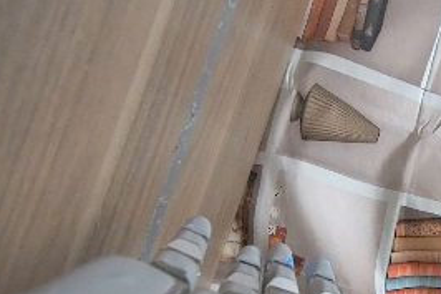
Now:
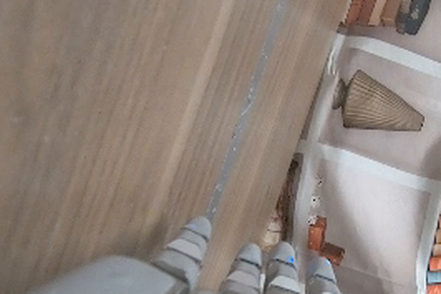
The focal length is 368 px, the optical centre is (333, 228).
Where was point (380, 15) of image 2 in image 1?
[335, 31]
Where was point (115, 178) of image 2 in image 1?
[35, 193]
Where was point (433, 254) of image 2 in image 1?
[391, 262]
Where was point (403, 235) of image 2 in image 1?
[362, 243]
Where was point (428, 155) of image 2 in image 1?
[385, 166]
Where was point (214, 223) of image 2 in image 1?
[160, 235]
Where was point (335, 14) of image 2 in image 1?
[291, 29]
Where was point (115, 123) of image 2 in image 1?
[32, 140]
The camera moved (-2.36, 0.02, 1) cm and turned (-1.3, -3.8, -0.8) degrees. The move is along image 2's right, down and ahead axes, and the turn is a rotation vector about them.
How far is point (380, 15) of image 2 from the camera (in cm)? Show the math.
Same point in image 1: (335, 31)
Lens distortion: small, but non-square pixels can throw off triangulation
Estimated depth ≈ 52.4 cm
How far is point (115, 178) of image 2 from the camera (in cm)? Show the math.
Same point in image 1: (35, 193)
Lens distortion: small
Corrected for the turn = (35, 193) rotated by (1.3, 3.8, 0.8) degrees = (73, 183)
Disparity in x = 73 - 115 = -42 px
Pixels from centre = 73 - 333 = -260 px
Depth = (focal length * move right - pixels from centre * move ahead) / disparity = (368 * (-2.36) - (-260) * 1) / (-42) = (-868.48 - (-260)) / (-42) = -608.48 / (-42) = 14.5 cm
